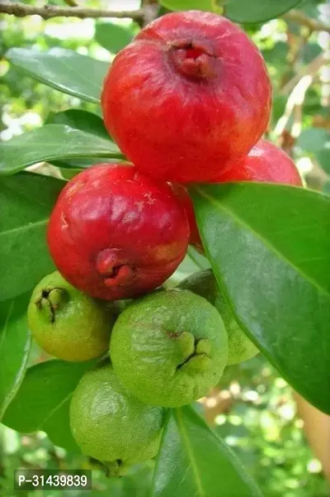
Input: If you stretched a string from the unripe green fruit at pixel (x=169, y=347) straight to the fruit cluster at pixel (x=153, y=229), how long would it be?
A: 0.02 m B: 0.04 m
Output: A: 0.02 m
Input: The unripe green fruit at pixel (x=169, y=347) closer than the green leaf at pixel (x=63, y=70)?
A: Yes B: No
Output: A: Yes
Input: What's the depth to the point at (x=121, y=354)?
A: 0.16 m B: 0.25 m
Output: A: 0.16 m
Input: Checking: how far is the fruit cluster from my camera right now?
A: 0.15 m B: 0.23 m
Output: A: 0.15 m
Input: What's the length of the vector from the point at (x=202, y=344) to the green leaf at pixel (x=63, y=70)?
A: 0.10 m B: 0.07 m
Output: A: 0.10 m
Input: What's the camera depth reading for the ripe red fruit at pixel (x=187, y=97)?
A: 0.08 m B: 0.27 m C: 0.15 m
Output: C: 0.15 m
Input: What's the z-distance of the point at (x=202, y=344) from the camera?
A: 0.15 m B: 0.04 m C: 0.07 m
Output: A: 0.15 m
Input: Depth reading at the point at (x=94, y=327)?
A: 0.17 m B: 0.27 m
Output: A: 0.17 m
